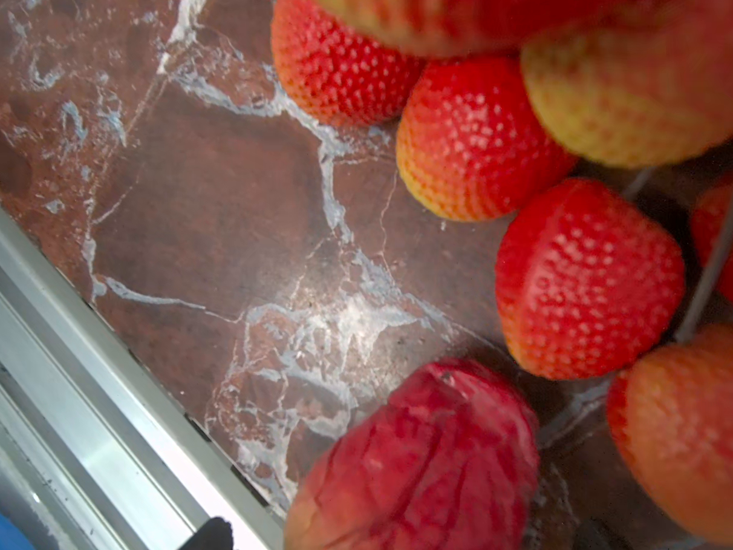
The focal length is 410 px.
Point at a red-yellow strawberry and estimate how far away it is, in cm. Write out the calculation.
Pixel: (478, 146)
Endpoints: (428, 66), (514, 210)
Size in the image = √((514 − 428)² + (210 − 66)²) = 168 px
Real size ≈ 3.3 cm
Distance from the camera = focal length × real size ÷ size in the image = 410 × 3.3 ÷ 168 = 8.1 cm
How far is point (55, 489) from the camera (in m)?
0.16
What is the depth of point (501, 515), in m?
0.08
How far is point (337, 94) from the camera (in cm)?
9.1
